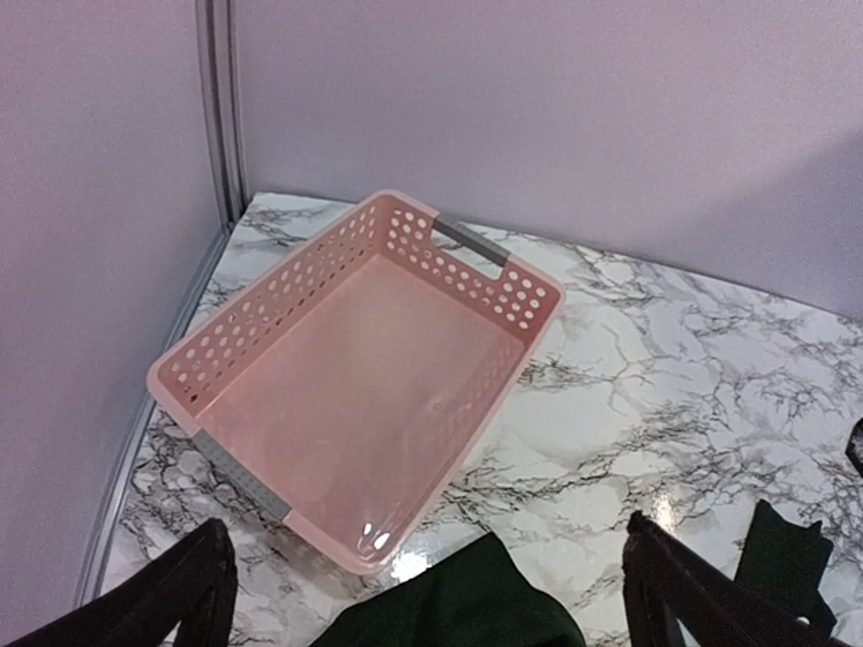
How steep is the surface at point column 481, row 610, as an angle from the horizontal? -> ~26 deg.
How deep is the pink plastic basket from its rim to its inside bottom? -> ~3.2 inches.
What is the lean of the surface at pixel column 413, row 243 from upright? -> ~6 deg.
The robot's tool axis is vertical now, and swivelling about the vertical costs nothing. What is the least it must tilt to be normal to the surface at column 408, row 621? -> ~14 deg.
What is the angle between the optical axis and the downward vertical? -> ~38 deg.
